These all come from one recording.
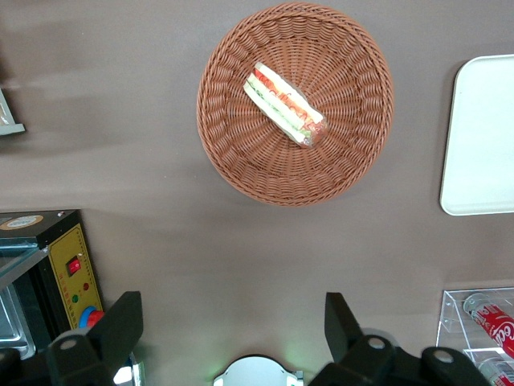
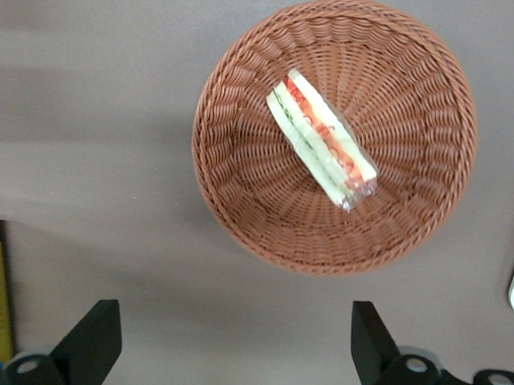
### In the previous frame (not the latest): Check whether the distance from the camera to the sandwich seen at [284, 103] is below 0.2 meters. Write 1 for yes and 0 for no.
0

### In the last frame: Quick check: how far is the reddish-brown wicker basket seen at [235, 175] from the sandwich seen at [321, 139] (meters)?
0.136 meters

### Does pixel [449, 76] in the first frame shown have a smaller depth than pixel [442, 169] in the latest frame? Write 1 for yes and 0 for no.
0

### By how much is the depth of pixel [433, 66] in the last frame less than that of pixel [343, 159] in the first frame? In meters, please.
0.141 meters

